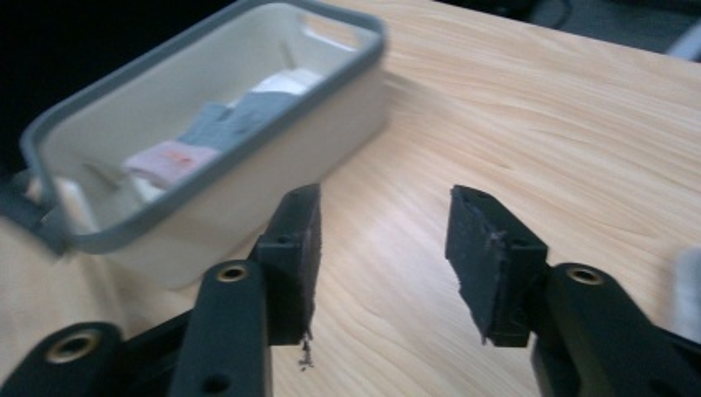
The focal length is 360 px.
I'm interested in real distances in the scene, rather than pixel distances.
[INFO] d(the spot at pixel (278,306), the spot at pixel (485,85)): 335 millimetres
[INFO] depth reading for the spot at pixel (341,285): 249 millimetres
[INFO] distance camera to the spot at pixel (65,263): 314 millimetres
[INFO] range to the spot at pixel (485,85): 346 millimetres
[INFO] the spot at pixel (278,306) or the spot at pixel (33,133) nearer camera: the spot at pixel (278,306)
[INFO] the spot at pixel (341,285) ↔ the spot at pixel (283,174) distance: 93 millimetres
